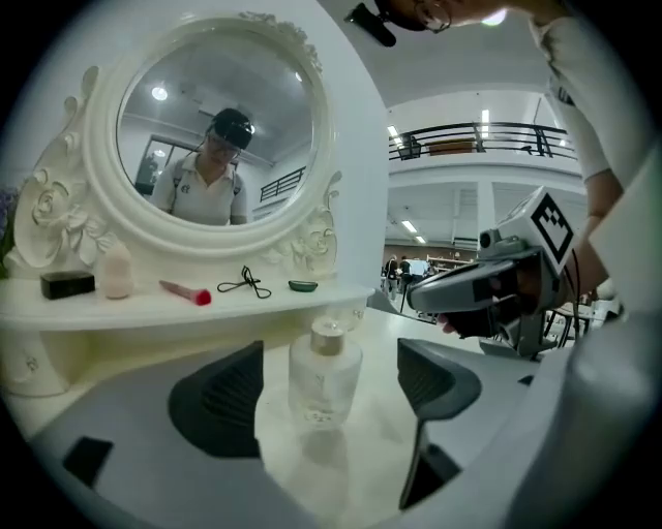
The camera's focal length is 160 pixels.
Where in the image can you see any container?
column 324, row 369
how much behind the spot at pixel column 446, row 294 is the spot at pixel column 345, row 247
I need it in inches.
15.6
